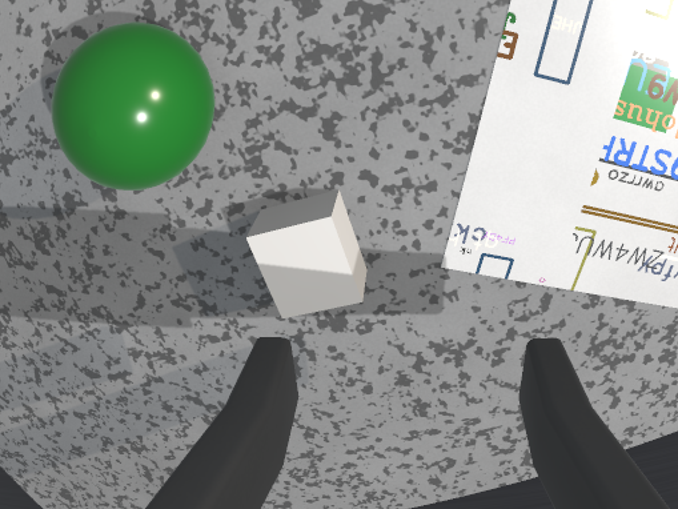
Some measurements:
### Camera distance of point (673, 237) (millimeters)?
149 mm.

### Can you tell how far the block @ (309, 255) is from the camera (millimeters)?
147 mm.

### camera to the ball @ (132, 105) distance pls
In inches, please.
4.3 in.

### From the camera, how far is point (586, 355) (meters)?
0.174 m.

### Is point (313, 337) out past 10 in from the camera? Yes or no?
No.

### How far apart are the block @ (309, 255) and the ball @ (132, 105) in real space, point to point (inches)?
2.3 in.

